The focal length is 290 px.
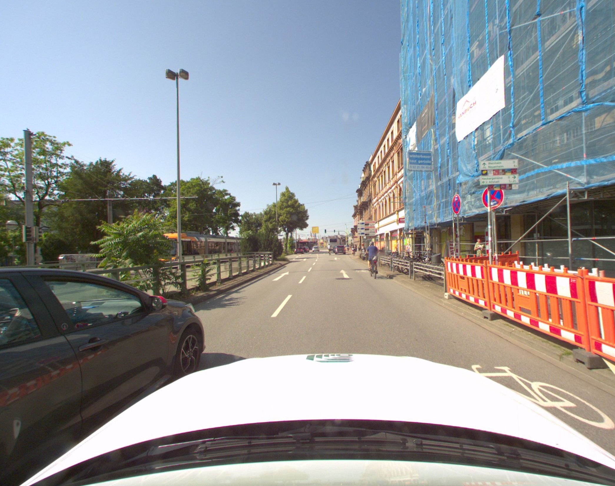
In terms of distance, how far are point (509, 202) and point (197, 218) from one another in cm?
5123

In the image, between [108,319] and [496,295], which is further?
[496,295]

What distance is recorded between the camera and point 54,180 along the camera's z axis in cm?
4445

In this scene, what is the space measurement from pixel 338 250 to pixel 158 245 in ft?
134

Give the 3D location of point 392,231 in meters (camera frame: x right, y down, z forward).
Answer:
(10.94, -1.47, 35.57)

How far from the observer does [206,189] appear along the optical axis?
5771cm

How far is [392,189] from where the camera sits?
33.2 meters

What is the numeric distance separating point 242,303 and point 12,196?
52.0 m

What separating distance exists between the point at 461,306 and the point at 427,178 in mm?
11743

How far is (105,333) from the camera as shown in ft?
7.95

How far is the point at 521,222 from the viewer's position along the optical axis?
1136cm

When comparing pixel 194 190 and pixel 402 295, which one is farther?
pixel 194 190

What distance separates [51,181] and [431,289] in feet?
170

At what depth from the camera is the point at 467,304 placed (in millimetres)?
6597

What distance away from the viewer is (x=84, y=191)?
31.1 meters

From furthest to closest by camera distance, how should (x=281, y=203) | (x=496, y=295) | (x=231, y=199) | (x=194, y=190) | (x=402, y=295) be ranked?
1. (x=231, y=199)
2. (x=281, y=203)
3. (x=194, y=190)
4. (x=402, y=295)
5. (x=496, y=295)

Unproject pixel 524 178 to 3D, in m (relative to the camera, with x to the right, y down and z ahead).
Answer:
(6.59, -1.92, 8.23)

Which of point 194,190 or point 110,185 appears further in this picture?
point 194,190

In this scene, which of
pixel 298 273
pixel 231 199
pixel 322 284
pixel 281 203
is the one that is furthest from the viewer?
pixel 231 199

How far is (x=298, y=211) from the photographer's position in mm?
57475

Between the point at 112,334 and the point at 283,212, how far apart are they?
5492 centimetres

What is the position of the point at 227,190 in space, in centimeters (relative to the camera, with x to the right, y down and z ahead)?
(-1510, -991, 5592)

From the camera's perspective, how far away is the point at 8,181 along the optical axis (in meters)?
42.1
